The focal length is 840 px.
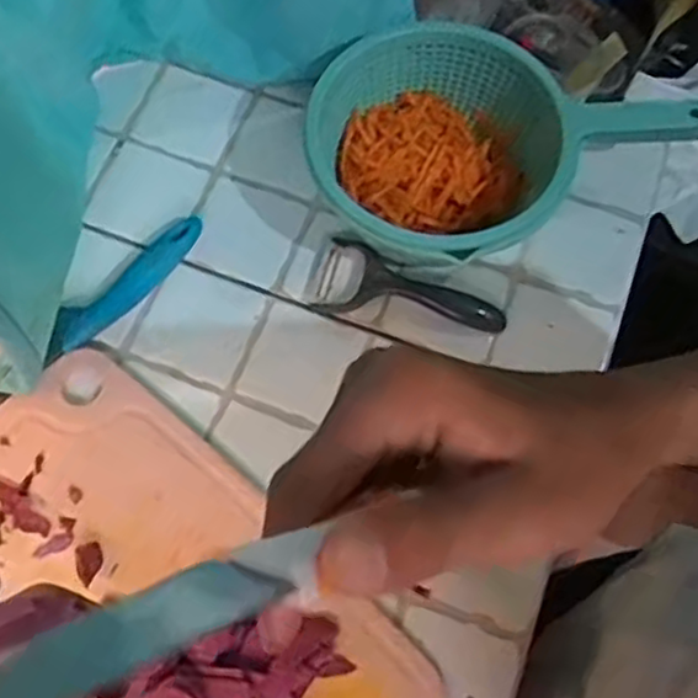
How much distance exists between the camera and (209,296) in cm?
62.9

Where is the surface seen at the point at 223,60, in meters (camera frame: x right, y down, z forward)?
(-0.103, -0.235, 0.685)

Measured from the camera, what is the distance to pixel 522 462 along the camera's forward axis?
22.6 cm

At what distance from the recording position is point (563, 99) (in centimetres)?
61.4

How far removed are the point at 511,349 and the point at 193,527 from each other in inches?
10.58

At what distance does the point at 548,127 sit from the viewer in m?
0.640

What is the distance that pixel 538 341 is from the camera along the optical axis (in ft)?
2.108

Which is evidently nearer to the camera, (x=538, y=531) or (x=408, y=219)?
(x=538, y=531)

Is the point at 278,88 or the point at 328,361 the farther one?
the point at 278,88

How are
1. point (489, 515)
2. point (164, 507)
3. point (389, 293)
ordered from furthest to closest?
1. point (389, 293)
2. point (164, 507)
3. point (489, 515)

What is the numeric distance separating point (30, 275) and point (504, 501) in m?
0.384

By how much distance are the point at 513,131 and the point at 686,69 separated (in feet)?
1.384

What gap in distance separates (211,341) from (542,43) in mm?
484

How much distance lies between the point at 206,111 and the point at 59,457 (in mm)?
310

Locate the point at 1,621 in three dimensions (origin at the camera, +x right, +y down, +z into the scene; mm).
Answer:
(-73, 57, 176)

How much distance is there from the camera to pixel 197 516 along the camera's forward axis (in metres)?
0.559

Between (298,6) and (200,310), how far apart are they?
0.769 ft

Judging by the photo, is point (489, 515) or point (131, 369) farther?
point (131, 369)

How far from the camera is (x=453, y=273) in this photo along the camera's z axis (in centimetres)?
63.0

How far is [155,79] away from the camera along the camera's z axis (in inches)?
27.76

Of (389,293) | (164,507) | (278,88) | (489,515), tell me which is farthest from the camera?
(278,88)

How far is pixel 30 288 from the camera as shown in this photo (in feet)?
1.689

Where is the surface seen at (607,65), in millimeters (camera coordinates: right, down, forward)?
(261, -286, 858)
